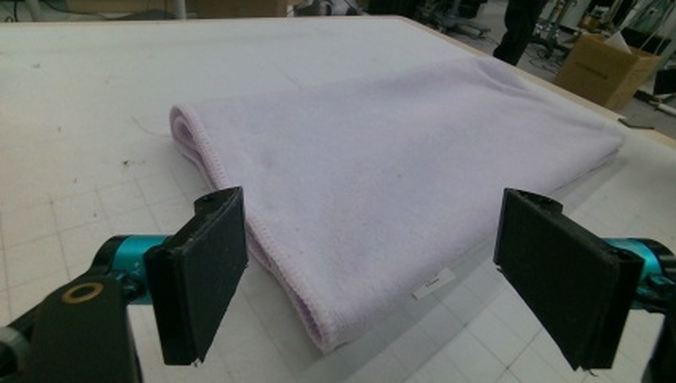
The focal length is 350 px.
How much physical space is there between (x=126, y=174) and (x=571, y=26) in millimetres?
4335

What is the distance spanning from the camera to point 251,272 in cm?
16.6

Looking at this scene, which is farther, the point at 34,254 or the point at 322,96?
the point at 322,96

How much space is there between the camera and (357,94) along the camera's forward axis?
0.286 m

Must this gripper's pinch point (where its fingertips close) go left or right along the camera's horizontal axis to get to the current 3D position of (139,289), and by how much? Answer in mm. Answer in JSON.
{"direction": "left", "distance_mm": 50}

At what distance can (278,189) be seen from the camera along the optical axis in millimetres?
188

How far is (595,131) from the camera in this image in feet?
1.071

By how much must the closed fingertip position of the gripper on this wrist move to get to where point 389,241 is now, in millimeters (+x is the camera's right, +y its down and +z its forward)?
(16, 17, 56)

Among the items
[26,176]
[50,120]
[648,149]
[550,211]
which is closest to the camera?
[550,211]

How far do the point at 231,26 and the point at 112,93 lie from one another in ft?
0.683

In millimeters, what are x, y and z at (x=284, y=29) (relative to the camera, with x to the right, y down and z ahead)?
(-70, -210, 448)

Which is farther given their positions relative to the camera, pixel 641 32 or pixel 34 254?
pixel 641 32

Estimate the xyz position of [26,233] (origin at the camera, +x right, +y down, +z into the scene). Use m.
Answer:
(-0.146, 0.020, 0.160)

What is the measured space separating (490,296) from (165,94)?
271 millimetres

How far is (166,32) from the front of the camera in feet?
1.222

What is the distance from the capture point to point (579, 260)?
0.069m

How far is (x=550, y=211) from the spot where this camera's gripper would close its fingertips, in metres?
0.052

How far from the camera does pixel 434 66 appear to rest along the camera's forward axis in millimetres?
353

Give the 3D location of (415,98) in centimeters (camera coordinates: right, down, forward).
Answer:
(6.8, -8.3, 30.7)

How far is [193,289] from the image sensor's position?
6.8 centimetres

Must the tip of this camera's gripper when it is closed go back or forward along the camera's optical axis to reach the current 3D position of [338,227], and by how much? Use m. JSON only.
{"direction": "forward", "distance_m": 0.060}

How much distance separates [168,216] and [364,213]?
104mm

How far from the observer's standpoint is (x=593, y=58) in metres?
2.338

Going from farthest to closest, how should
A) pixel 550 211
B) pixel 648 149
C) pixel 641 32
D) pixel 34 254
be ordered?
pixel 641 32 > pixel 648 149 > pixel 34 254 > pixel 550 211

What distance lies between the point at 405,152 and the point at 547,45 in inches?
147.69

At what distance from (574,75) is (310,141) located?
114.83 inches
